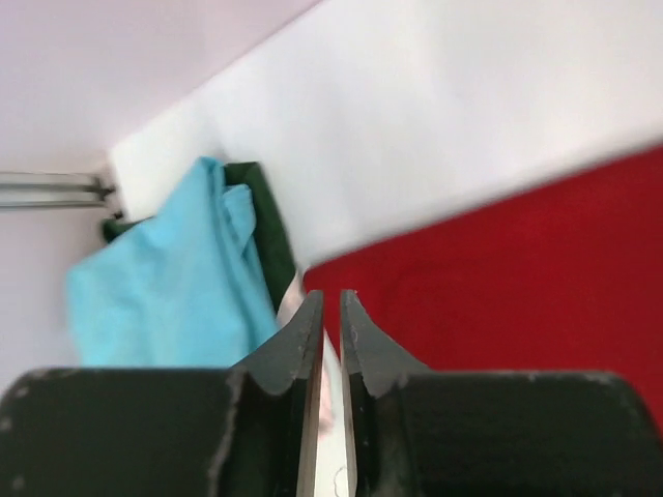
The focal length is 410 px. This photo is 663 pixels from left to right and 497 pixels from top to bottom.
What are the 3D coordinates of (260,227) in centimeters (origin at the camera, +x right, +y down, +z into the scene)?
(-5.5, -1.6, 29.3)

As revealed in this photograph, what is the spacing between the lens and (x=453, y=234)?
252mm

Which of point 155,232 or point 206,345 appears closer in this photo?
point 206,345

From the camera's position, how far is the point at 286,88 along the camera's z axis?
0.956ft

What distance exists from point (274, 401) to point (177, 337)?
10.88 inches

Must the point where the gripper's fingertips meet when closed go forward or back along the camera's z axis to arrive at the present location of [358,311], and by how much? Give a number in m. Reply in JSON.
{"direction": "back", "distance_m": 0.032}

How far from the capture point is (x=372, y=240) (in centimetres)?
28.1

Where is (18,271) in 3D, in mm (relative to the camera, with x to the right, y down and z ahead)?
(-294, 22, 363)

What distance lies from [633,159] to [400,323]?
0.16 metres

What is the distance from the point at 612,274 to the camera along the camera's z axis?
20.9cm

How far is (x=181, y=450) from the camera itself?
2.9cm

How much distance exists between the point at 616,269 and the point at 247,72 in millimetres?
279

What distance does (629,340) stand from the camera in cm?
20.9

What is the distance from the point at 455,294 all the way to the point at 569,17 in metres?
0.16

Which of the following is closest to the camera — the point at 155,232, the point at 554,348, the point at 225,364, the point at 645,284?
the point at 645,284

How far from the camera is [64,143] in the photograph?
34.9 cm

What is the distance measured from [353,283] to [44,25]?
241mm

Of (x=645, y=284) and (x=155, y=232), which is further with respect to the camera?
(x=155, y=232)

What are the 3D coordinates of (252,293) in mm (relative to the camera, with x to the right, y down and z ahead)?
(-56, 30, 267)

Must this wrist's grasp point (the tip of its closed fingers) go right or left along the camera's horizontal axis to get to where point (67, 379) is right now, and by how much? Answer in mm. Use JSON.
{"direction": "left", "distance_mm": 20}

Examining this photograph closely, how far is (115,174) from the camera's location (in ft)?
1.28

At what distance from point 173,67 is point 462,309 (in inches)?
10.69

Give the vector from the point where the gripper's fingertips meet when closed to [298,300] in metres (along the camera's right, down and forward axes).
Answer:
(-0.025, 0.020, 0.143)

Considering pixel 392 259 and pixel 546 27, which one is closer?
pixel 546 27

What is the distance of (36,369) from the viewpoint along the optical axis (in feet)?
1.17

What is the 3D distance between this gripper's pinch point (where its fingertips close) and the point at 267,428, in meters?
0.10

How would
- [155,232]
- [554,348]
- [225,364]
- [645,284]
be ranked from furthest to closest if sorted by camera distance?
[155,232] > [225,364] > [554,348] > [645,284]
